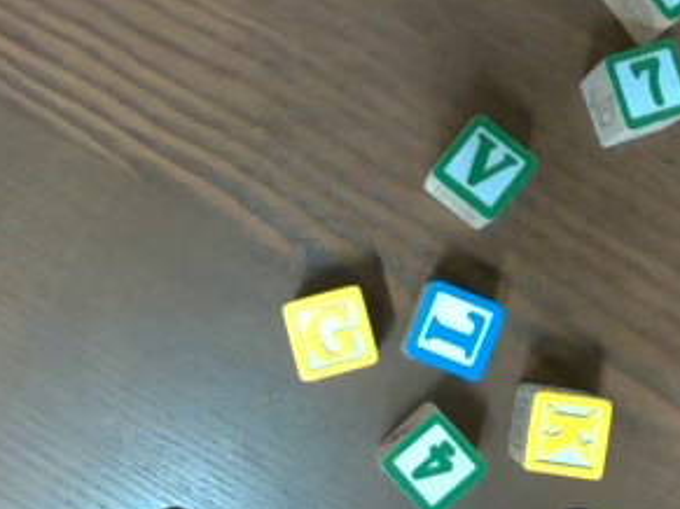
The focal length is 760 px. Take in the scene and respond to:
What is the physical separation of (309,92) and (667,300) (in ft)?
0.566

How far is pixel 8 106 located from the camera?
0.321 meters

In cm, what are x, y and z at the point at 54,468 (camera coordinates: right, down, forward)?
(-11.6, 8.7, 31.0)

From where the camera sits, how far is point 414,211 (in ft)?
1.036

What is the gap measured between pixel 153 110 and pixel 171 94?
0.010m

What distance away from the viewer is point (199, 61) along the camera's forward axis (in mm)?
321

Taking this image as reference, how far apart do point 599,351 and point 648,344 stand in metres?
0.021

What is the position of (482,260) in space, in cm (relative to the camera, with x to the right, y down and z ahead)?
(5.9, 0.3, 31.4)

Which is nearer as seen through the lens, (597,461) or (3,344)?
(597,461)

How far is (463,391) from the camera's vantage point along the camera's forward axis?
0.310m

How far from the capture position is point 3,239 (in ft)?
1.040

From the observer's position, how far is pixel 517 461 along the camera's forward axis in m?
0.295

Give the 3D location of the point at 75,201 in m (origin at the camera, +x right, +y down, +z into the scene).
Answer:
(-0.108, -0.021, 0.318)

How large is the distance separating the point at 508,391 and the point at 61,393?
0.183m

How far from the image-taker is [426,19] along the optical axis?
32.2 centimetres

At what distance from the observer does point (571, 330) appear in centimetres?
31.1

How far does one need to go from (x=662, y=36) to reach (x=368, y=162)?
0.136 m

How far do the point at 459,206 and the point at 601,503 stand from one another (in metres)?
0.137

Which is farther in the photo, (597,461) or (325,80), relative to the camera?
(325,80)

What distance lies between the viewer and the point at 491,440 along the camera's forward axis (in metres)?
0.308
